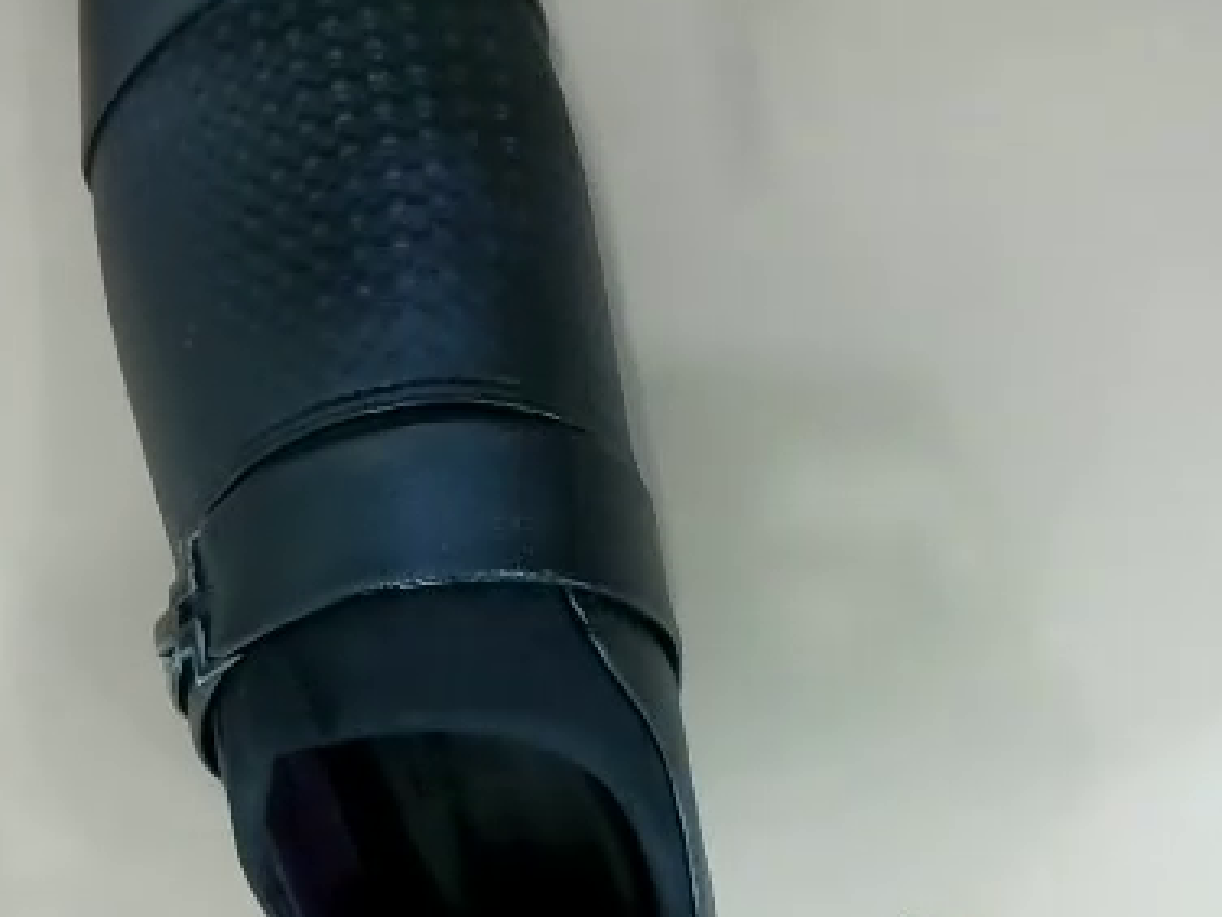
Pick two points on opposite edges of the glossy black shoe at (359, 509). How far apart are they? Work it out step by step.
Physical size ≈ 6.8 cm
Opposite edges: (173, 538), (636, 467)
Size in the image = sqrt((636 - 173)^2 + (538 - 467)^2) = 468 px
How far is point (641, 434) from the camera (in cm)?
21.7
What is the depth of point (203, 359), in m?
0.161
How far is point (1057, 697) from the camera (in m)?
0.225
